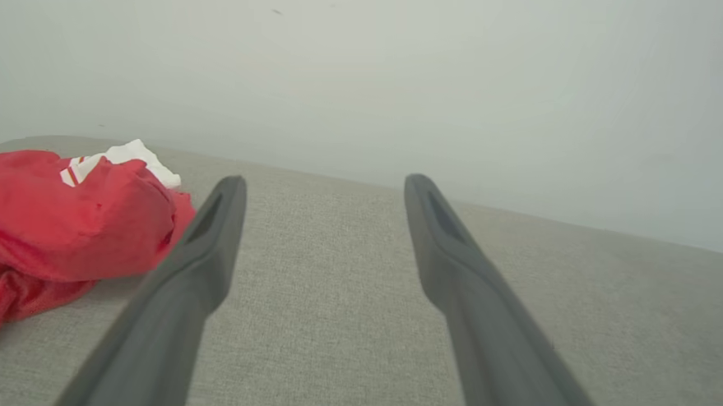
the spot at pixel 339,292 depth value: 0.322 metres
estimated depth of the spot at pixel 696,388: 0.321 metres
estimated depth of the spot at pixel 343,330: 0.292 metres
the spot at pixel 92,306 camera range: 0.260 metres
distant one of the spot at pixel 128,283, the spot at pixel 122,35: the spot at pixel 122,35
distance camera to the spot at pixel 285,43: 0.563 metres
